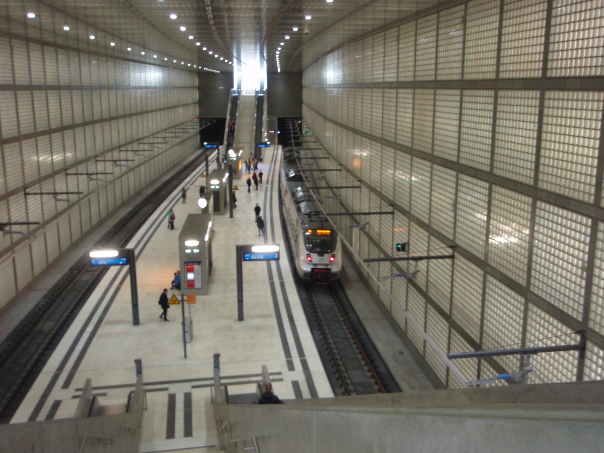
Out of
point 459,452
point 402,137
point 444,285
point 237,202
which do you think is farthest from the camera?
point 237,202

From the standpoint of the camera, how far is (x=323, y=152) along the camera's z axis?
3056 centimetres

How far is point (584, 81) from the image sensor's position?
655 centimetres

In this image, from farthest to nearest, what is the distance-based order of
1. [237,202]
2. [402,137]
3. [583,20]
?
[237,202] → [402,137] → [583,20]

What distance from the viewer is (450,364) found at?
710 cm

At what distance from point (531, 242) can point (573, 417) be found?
5.95m

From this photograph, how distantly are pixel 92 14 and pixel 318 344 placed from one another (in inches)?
505

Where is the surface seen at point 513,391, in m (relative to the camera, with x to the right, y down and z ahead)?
(1.42, 1.11, 3.89)

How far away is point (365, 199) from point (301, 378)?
26.6 ft

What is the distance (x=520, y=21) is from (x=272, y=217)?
19.9 metres

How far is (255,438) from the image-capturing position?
6.29 meters

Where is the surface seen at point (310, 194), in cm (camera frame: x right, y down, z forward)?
(35, -129, 2295)

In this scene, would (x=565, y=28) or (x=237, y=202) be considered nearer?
(x=565, y=28)

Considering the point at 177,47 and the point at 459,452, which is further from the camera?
the point at 177,47

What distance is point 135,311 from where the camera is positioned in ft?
48.5

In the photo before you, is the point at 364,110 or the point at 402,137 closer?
the point at 402,137

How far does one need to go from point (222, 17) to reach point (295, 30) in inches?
186

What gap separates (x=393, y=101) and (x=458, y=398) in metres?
12.3

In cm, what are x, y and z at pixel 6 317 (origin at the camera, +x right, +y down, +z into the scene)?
(-791, 245, 1545)

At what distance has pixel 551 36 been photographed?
288 inches

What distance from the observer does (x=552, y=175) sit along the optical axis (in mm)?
7348

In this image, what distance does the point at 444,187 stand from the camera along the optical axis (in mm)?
11500

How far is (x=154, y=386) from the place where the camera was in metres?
11.9
